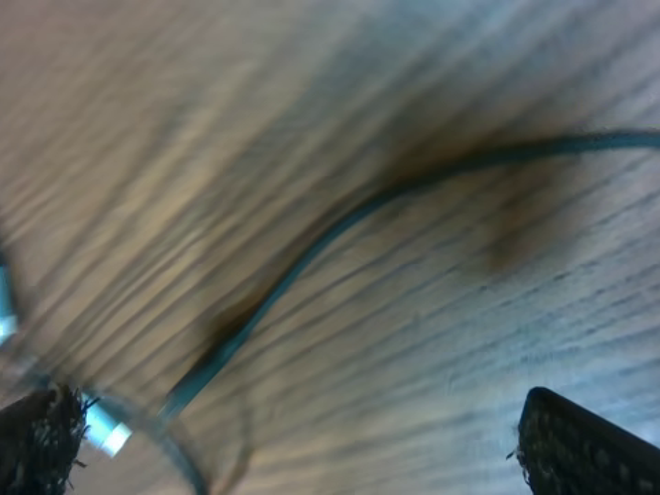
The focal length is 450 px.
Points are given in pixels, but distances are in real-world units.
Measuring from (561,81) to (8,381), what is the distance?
0.243 metres

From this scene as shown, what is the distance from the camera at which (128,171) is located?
14.8cm

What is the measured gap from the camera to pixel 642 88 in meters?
0.108

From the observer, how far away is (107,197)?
15.3cm

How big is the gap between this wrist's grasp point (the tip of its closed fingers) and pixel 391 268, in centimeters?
5.5

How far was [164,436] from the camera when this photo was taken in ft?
0.590

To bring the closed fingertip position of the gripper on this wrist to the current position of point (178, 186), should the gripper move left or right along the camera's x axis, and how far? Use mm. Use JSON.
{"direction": "left", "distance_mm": 45}

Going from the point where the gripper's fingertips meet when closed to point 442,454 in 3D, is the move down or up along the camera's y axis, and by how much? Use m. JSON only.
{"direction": "down", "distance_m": 0.035}

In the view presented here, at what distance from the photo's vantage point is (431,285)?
0.135m

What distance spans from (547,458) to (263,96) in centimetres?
11.3

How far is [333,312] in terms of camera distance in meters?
0.145

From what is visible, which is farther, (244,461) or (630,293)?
(244,461)

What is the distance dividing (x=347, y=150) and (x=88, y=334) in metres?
0.128

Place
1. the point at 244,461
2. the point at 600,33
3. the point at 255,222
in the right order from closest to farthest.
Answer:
1. the point at 600,33
2. the point at 255,222
3. the point at 244,461

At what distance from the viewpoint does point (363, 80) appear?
122 mm

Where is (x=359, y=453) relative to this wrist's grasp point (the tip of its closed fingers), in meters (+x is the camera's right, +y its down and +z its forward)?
(0.016, 0.038, 0.063)

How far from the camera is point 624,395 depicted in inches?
5.13

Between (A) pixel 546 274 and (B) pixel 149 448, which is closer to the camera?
(A) pixel 546 274

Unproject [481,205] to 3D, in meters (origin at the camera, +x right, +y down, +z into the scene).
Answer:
(0.041, -0.012, 0.124)

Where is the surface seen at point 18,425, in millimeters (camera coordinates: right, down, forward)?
(-52, 30, 71)

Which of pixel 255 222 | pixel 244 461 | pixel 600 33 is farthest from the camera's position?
pixel 244 461

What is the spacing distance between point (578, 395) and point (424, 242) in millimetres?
63

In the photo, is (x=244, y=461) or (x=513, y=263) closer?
(x=513, y=263)

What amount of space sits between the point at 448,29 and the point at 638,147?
55 mm

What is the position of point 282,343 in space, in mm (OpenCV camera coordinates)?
(-16, 33, 153)

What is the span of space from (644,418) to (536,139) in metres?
0.086

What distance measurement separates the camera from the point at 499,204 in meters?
0.123
